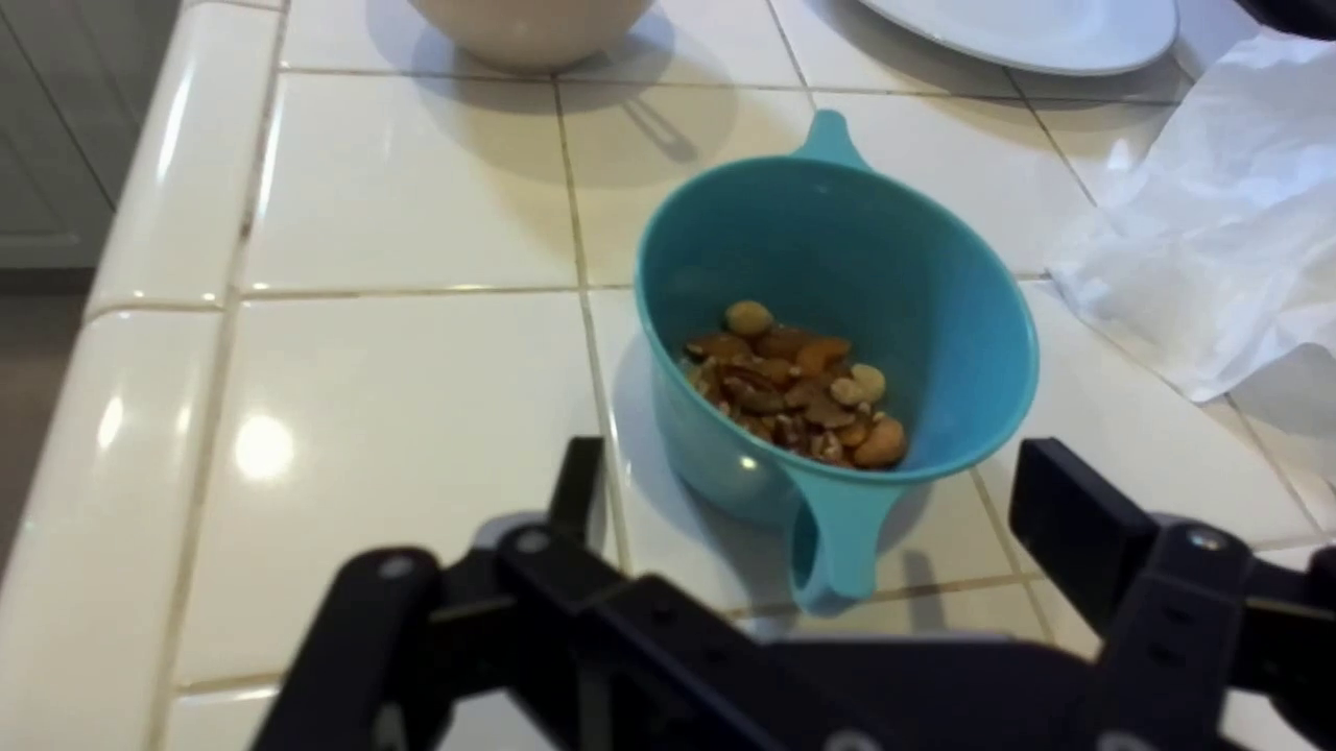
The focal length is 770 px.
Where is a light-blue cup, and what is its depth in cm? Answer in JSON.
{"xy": [795, 233], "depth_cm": 21.8}
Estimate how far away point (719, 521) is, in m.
0.209
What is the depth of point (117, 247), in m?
0.227
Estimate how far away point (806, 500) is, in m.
0.150
